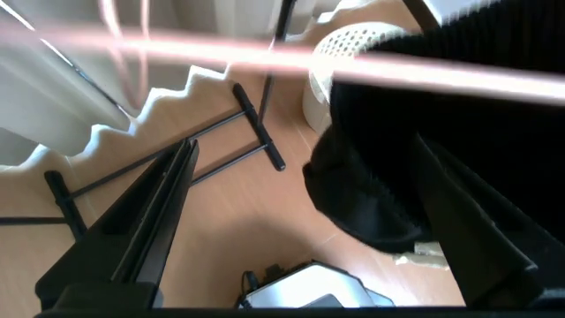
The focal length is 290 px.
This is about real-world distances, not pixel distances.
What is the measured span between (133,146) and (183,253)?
449mm

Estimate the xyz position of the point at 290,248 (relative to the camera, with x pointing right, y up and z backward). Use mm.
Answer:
(39, -336, -1059)

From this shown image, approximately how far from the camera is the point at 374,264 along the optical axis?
3.537 feet

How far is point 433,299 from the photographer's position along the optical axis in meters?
1.100

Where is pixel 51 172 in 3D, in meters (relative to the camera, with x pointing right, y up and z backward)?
(-0.832, -0.055, -1.029)

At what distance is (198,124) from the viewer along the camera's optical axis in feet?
3.710

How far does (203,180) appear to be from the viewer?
109.0cm

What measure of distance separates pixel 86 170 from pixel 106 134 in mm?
151

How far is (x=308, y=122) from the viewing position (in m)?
1.160

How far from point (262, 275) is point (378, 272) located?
0.437 meters

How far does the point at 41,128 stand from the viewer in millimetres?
856

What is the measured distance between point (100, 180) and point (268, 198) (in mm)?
625

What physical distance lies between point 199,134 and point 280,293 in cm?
64.8

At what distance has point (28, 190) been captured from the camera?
100.7 cm

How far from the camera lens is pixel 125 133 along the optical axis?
109.5 centimetres

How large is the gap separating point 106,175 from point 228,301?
25.22 inches

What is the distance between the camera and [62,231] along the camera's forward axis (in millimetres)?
1021

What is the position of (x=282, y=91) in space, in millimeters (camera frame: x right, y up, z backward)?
(11, 277, -1198)
